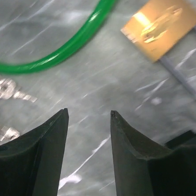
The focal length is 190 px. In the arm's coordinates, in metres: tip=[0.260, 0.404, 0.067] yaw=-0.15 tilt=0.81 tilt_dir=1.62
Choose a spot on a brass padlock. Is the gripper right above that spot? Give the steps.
Brass padlock: pixel (161, 22)
Going straight down, the gripper lands at: (100, 103)
Gap right in the image ≈ 0.058 m
Gap up in the image ≈ 0.077 m
Image right, in the arm's axes = (cos(yaw), sin(yaw)) = (cos(-0.15), sin(-0.15)) = (0.989, -0.149)
Image up, in the arm's axes = (-sin(yaw), cos(yaw)) = (0.149, 0.989)
Move = gap right × image right + gap up × image up = 0.058 × (0.989, -0.149) + 0.077 × (0.149, 0.989) = (0.069, 0.068) m
Goal = tip + move = (0.260, 0.404) + (0.069, 0.068) = (0.329, 0.472) m
Distance to move = √(0.069² + 0.068²) = 0.097 m
Lined up (within 0.02 m)? 0.097 ≥ 0.02, so no
